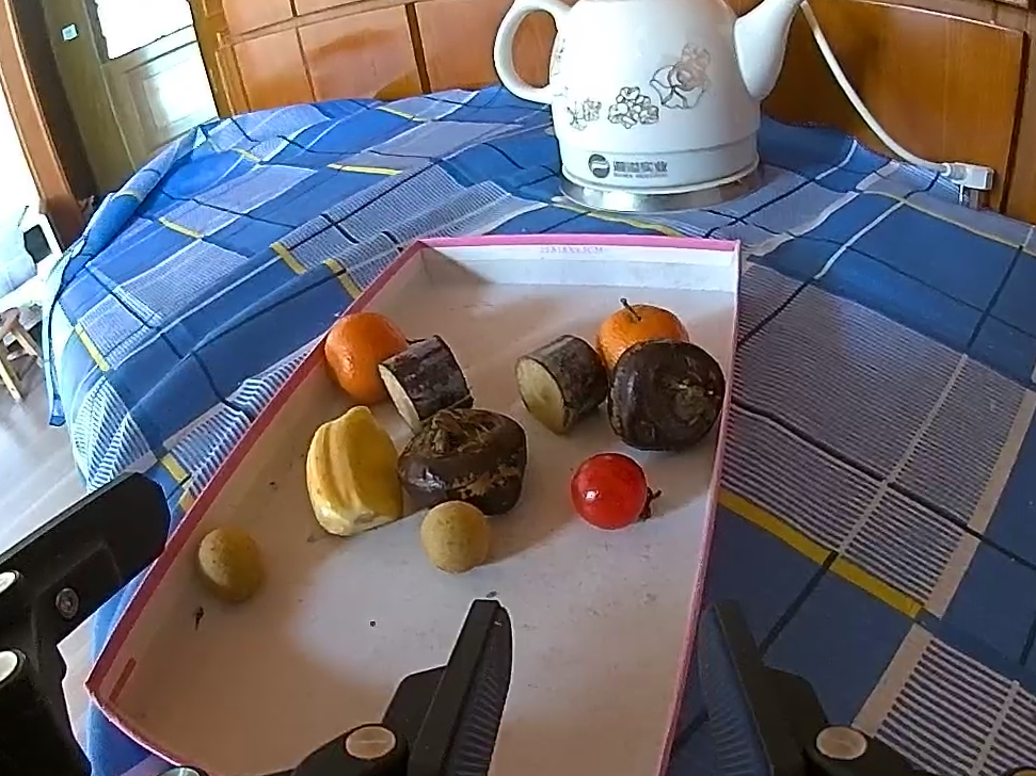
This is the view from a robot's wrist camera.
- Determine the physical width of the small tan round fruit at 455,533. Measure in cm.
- 2.3 cm
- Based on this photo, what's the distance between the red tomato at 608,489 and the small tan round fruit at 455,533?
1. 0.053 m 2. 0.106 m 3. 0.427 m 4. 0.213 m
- 1. 0.053 m
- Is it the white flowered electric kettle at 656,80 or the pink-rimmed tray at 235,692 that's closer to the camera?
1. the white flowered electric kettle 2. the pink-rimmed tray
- 2. the pink-rimmed tray
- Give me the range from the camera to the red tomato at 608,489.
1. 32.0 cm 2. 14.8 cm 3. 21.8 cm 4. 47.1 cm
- 3. 21.8 cm
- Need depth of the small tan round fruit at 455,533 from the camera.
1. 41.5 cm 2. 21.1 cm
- 2. 21.1 cm
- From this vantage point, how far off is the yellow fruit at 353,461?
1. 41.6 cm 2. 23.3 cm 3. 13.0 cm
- 2. 23.3 cm
